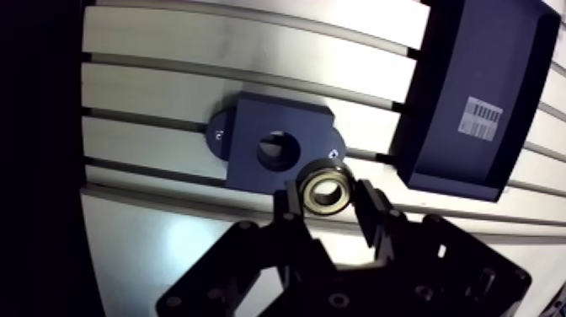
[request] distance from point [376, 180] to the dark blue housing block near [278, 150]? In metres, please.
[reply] 0.102m.
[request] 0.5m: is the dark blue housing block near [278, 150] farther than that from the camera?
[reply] No.
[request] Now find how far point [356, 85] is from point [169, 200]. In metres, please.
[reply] 0.199m.
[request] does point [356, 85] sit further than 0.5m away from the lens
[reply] No.
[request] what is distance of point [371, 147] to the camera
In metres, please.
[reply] 0.282m.
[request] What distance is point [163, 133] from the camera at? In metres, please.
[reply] 0.270m.
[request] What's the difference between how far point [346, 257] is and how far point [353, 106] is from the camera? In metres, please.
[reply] 0.059m.
